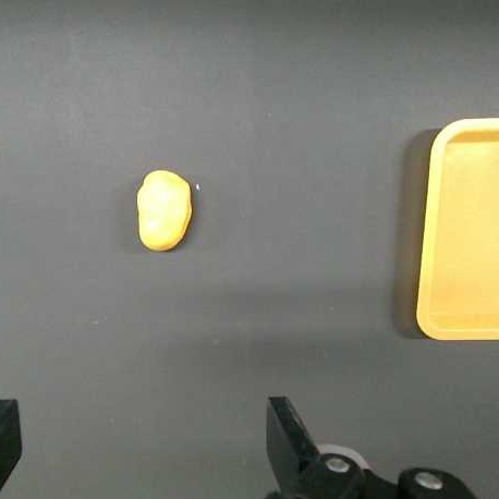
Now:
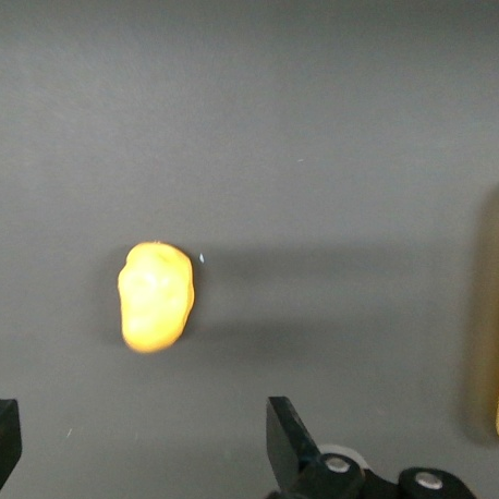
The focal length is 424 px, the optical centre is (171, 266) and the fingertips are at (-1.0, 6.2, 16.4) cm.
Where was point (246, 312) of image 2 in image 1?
[230, 227]
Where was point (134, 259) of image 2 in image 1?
[149, 181]
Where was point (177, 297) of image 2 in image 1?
[179, 207]
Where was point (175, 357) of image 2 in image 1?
[178, 262]
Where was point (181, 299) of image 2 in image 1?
[182, 208]
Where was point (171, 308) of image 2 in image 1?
[175, 214]
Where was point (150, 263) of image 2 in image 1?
[161, 182]
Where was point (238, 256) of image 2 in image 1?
[224, 185]
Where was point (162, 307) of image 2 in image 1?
[169, 213]
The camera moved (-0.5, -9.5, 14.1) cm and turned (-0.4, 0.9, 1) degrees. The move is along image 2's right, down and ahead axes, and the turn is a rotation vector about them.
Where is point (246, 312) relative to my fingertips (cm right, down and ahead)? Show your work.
In image 1: (230, 227)
Lens distortion: small
With the camera's turn undone = (230, 227) rotated by (0.4, -0.9, -1) degrees = (223, 223)
Disparity in y = 223 − 312 = -89 px
Pixels from centre = 223 − 266 = -43 px
Depth = (focal length × move down − pixels from centre × move ahead) / disparity = (424 × (-9.5) − (-43) × 14.1) / (-89) = (-4028 − (-606.3)) / (-89) = -3421.7 / (-89) = 38.4 cm
Right of the camera = (x − centre x) × depth / focal length = (246 − 171) × 38.4 / 424 = 6.8 cm
Down from the camera = (y − centre y) × depth / focal length = (312 − 266) × 38.4 / 424 = 4.2 cm
From the fingertips = (right, down, depth) − fingertips = (6.8, 4.2, 38.4) − (-1.0, 6.2, 16.4) = (7.8, -2.0, 22.0) cm
Between the fingers? no
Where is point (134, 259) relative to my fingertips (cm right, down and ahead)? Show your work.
In image 1: (149, 181)
Lens distortion: small
With the camera's turn undone = (149, 181) rotated by (0.4, -0.9, -1) degrees = (141, 178)
Disparity in y = 178 − 259 = -81 px
Pixels from centre = 178 − 266 = -88 px
Depth = (focal length × move down − pixels from centre × move ahead) / disparity = (424 × (-9.5) − (-88) × 14.1) / (-81) = (-4028 − (-1240.8)) / (-81) = -2787.2 / (-81) = 34.4 cm
Right of the camera = (x − centre x) × depth / focal length = (134 − 171) × 34.4 / 424 = -3.0 cm
Down from the camera = (y − centre y) × depth / focal length = (259 − 266) × 34.4 / 424 = -0.6 cm
From the fingertips = (right, down, depth) − fingertips = (-3.0, -0.6, 34.4) − (-1.0, 6.2, 16.4) = (-2.0, -6.8, 18.0) cm
Between the fingers? no
